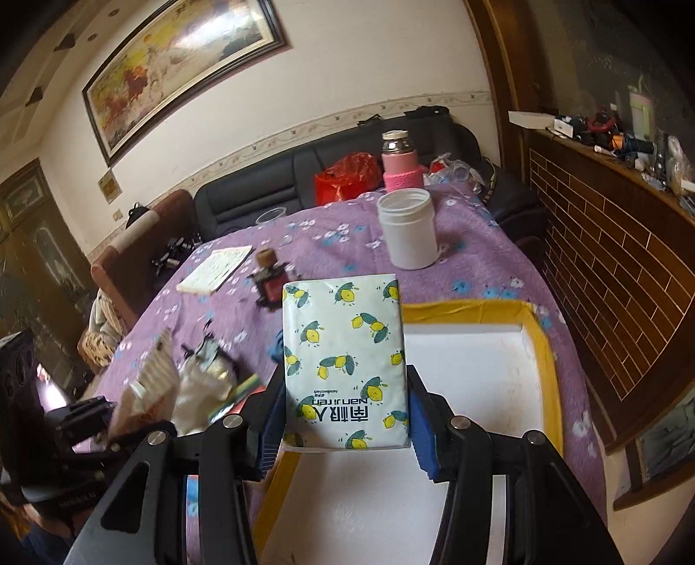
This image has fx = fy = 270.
**what is distance of the spot at 253,302 to the camera**
About 466mm

**Depth to the yellow-rimmed white tray at 543,343, please.**
About 202mm

**Which is nearest the camera out of the booklet at 217,270 and the dark ink bottle at 269,283?**
The dark ink bottle

**How much further away from here is the spot at 394,75 than the white jar at 408,230?**
About 783mm

**Depth of the pink flask at 400,165 from the viewer?**
About 427mm

**Is the spot at 476,388 at a shallower depth than the black sofa at 261,191?**
Yes

**So how far is the white jar at 408,230 from the dark ink bottle at 269,283?**
About 219mm

